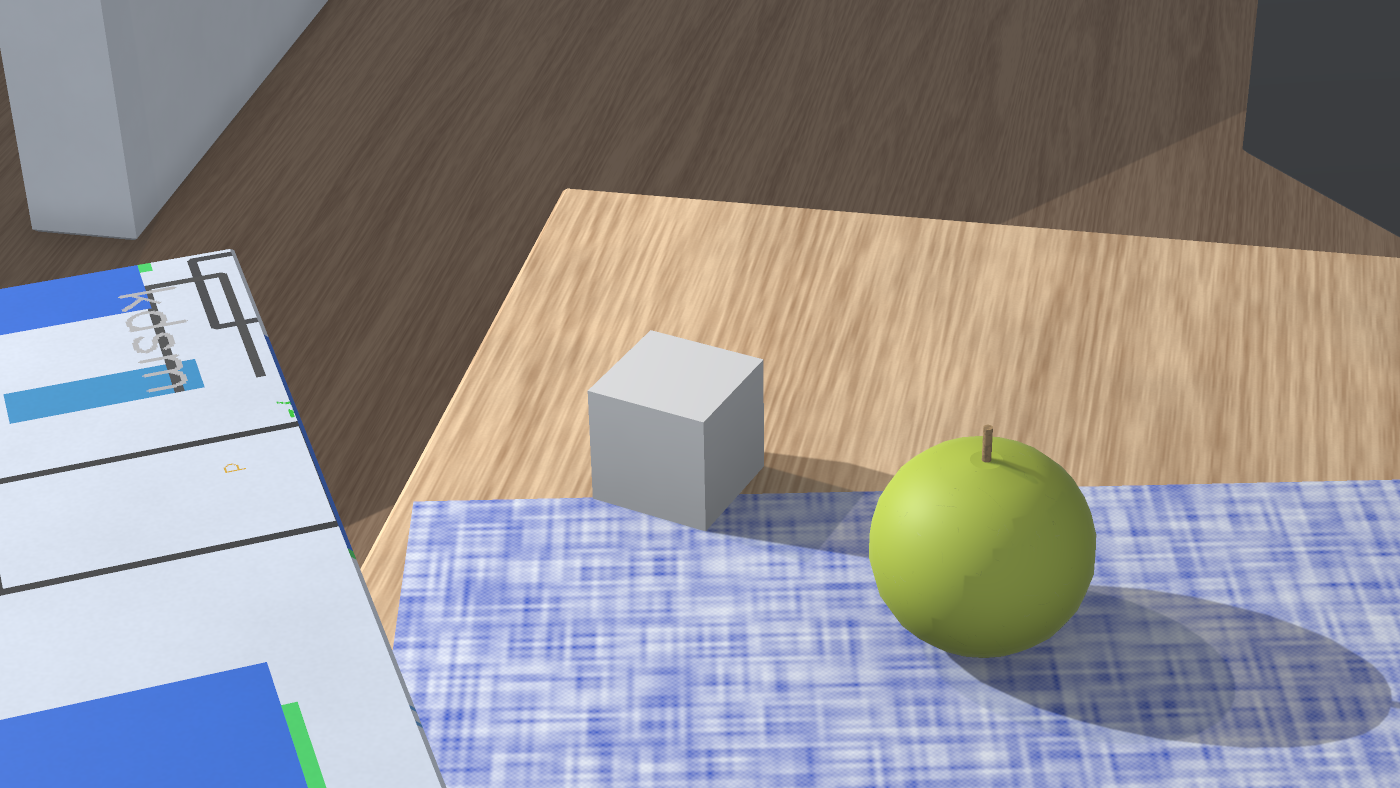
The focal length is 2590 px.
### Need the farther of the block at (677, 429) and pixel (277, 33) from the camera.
pixel (277, 33)

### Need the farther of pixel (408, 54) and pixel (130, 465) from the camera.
pixel (408, 54)

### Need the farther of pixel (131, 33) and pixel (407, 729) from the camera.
pixel (131, 33)

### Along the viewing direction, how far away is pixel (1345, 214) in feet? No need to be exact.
7 ft

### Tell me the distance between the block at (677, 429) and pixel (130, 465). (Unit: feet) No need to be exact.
1 ft

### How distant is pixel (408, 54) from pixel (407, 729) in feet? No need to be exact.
8 ft

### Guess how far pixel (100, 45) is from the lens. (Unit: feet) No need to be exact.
7 ft

